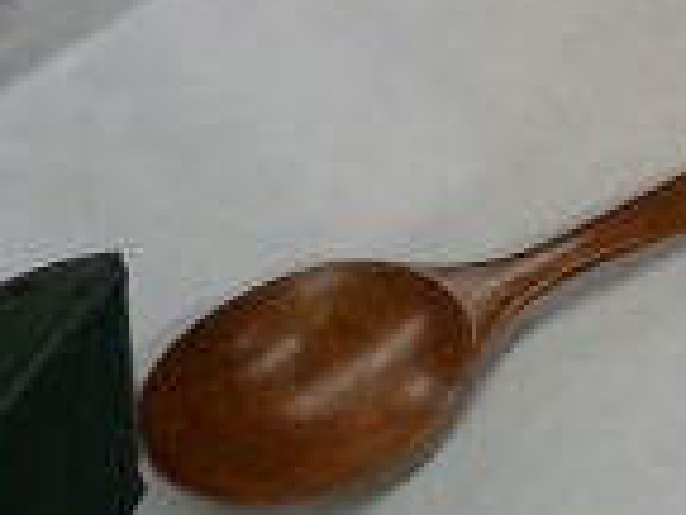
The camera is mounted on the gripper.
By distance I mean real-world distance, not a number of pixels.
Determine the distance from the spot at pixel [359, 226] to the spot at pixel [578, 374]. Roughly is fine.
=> The distance is about 2 inches.
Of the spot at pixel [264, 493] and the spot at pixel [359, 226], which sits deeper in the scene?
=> The spot at pixel [359, 226] is the more distant one.
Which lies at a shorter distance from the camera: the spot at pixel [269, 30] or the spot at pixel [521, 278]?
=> The spot at pixel [521, 278], I think.
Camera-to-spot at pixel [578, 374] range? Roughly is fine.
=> I'd say 8 inches.
